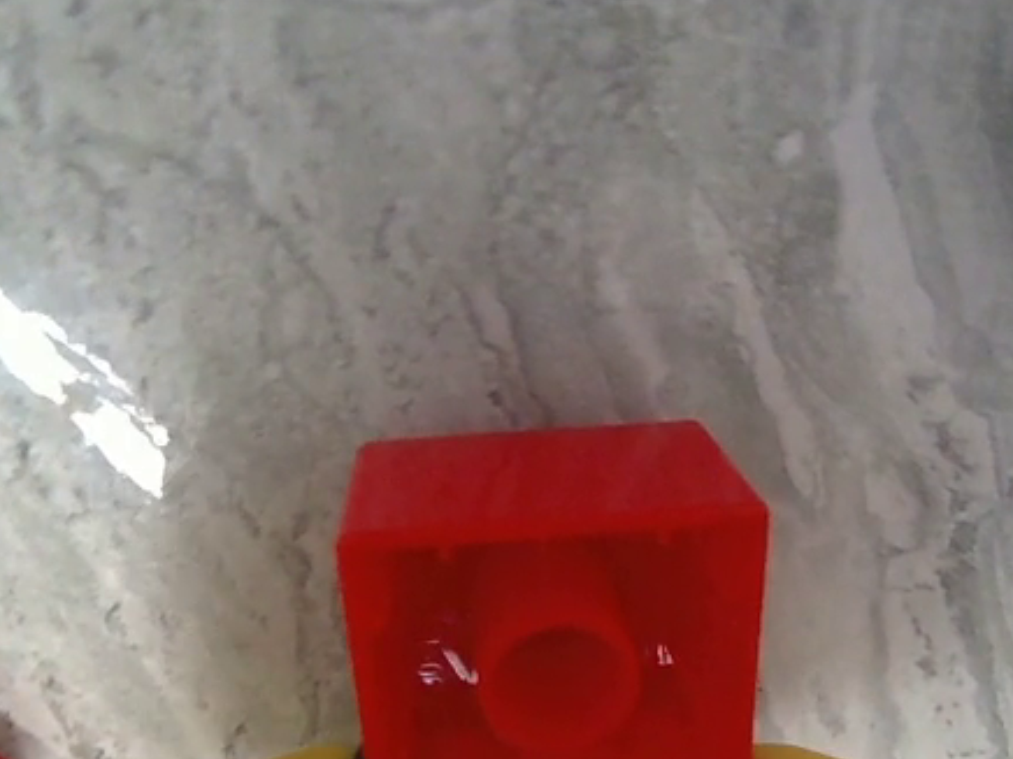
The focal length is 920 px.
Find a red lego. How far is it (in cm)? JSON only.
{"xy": [551, 590], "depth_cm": 6.8}
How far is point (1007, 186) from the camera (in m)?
0.084
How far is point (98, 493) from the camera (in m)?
0.085
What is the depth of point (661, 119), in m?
0.078
